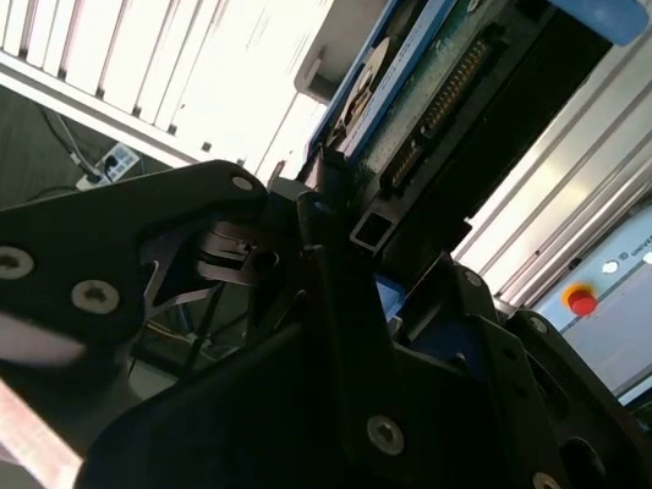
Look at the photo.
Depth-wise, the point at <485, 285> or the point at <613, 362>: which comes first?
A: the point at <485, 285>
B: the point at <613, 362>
A: the point at <485, 285>
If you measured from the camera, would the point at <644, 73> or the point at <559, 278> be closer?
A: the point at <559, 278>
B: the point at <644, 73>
B: the point at <644, 73>
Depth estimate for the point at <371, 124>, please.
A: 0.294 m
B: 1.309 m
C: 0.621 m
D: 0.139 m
D: 0.139 m
